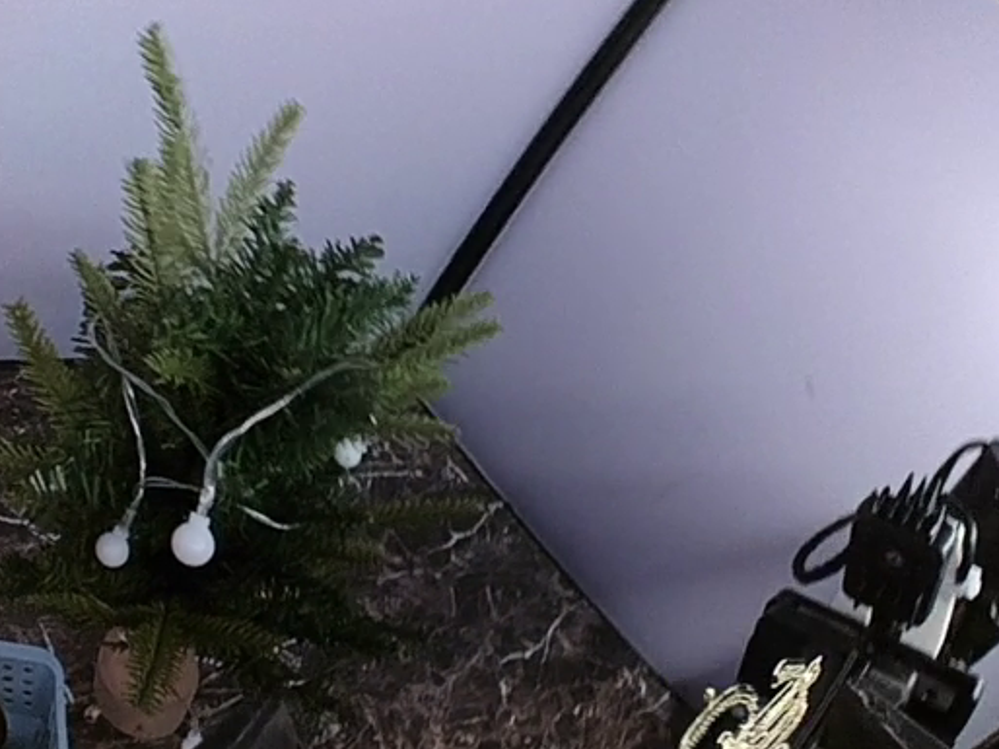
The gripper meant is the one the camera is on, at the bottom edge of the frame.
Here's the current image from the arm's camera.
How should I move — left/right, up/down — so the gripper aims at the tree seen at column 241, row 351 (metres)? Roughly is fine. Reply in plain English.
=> Pointing the fingers straight at the tree seen at column 241, row 351 calls for a shift of 0.12 m left and 0.00 m up.
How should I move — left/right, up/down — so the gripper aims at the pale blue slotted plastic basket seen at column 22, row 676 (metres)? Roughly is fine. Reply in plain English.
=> Pointing the fingers straight at the pale blue slotted plastic basket seen at column 22, row 676 calls for a shift of 0.33 m left and 0.20 m down.
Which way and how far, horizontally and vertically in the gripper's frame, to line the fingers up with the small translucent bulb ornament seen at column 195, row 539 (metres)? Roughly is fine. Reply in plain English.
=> Aligning the claw with the small translucent bulb ornament seen at column 195, row 539 in the gripper's frame takes 0.12 m left and 0.04 m down.
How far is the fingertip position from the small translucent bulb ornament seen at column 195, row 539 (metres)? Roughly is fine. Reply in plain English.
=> From the end effector fingertips to the small translucent bulb ornament seen at column 195, row 539 it is 0.16 m.
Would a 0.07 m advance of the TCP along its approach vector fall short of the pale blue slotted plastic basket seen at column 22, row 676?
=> yes
